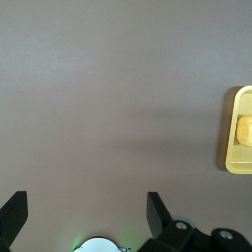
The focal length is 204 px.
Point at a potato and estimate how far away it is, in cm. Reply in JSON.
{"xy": [250, 130], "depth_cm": 57.1}
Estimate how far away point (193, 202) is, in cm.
66.7
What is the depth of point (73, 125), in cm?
63.3
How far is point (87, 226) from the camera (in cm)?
71.1
